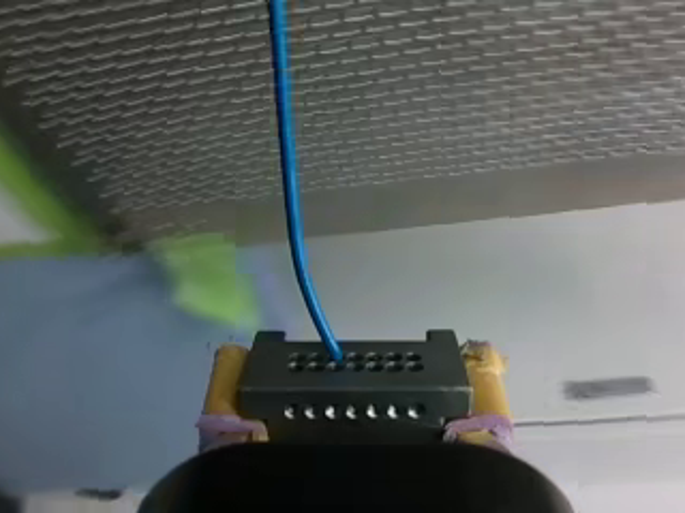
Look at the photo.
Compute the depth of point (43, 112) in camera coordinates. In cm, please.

44.8 centimeters

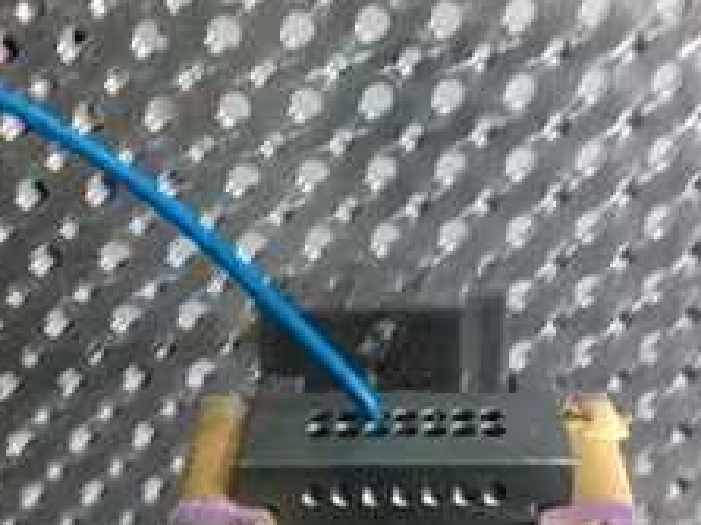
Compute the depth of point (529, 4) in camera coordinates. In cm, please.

25.7 centimeters

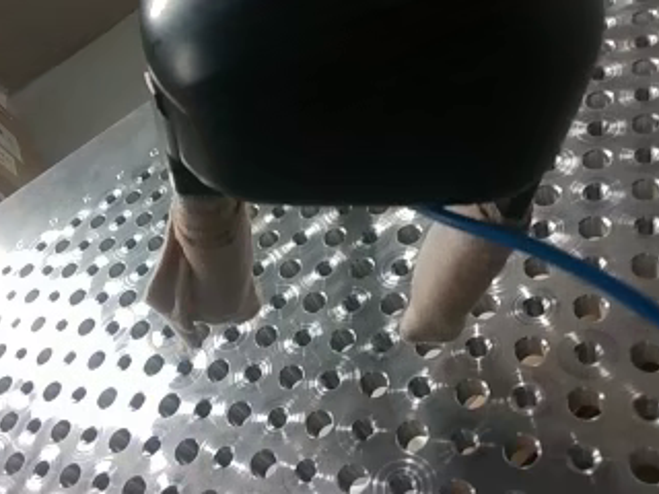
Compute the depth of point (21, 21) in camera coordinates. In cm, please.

212.9 centimeters

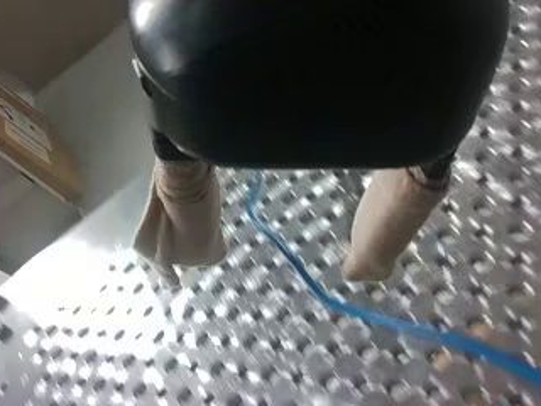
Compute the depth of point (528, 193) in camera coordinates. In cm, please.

22.1 centimeters

